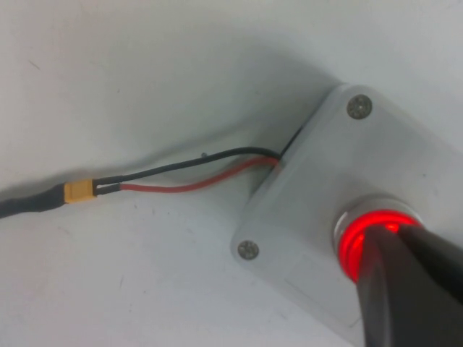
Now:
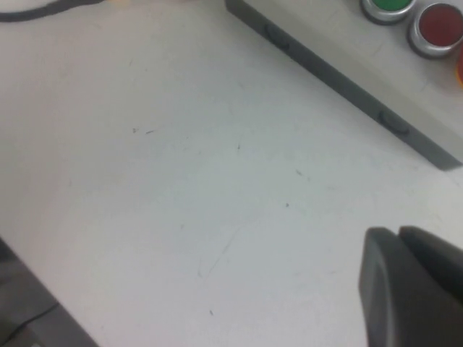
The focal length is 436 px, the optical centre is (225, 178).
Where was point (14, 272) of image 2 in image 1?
out of view
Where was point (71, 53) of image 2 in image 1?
[32, 261]
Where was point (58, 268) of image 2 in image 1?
out of view
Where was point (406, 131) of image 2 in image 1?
out of view
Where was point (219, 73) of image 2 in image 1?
[250, 293]
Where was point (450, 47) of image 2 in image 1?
out of view
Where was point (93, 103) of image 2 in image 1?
[77, 330]
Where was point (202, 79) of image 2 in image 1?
[226, 301]
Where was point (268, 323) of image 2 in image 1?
out of view
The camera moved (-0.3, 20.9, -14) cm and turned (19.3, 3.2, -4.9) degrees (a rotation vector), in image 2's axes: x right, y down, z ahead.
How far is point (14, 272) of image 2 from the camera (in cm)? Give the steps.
Match in image 1: out of view, so can't triangulate
Depth by eye: about 32.8 cm
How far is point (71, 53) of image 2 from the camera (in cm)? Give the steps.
Match in image 1: (32, 261)
Lens distortion: small
With the camera's turn undone = (32, 261) rotated by (-19.3, -3.2, 4.9) degrees = (-40, 414)
Disparity in y = 414 - 53 = 361 px
Pixels from centre = 414 - 178 = 236 px
Depth = (focal length * move down - pixels from centre * move ahead) / disparity = (436 * 20.9 - 236 * (-14)) / 361 = (9112.4 - (-3304)) / 361 = 12416.4 / 361 = 34.4 cm
